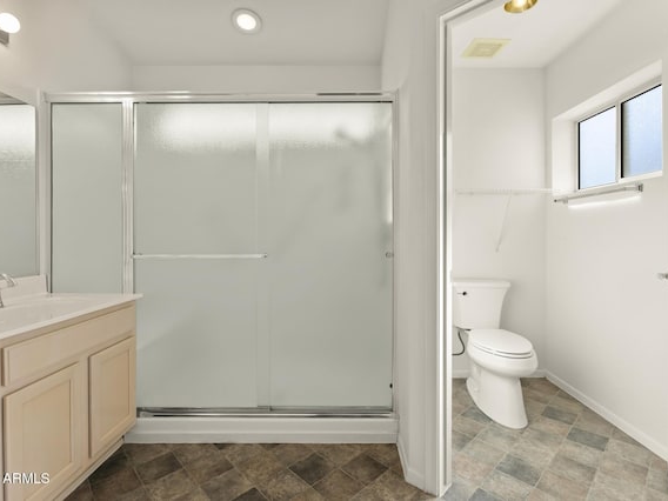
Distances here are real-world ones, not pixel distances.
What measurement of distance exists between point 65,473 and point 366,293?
1.57 meters

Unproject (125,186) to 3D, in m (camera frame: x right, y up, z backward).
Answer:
(-1.22, 0.38, -1.89)

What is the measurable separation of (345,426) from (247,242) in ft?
3.98

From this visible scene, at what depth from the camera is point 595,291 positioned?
2070 mm

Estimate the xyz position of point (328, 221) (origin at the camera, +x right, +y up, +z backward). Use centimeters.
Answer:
(-3, 17, -187)

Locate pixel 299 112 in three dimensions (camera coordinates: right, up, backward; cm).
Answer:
(-20, 81, -186)

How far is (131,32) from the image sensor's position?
223 centimetres

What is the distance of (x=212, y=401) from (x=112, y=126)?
1.73 metres

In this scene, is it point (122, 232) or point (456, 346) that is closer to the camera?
point (122, 232)

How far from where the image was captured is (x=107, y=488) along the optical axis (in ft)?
4.93

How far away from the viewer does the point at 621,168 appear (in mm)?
2061

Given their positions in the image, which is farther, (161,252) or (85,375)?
(161,252)

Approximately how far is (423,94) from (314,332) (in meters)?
1.39

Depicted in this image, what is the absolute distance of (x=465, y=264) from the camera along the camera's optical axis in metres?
2.56

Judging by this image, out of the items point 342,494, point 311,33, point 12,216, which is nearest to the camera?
point 342,494

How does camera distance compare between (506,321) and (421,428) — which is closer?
(421,428)

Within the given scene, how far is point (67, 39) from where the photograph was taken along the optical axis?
6.38 feet

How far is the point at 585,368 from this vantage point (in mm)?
2142

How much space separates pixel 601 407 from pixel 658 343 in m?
0.61

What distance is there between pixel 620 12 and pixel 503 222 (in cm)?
142

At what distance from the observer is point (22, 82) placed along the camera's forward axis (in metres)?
1.73

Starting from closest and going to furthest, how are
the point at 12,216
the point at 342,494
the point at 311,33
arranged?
the point at 342,494 < the point at 12,216 < the point at 311,33

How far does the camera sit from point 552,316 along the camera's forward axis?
2463 mm
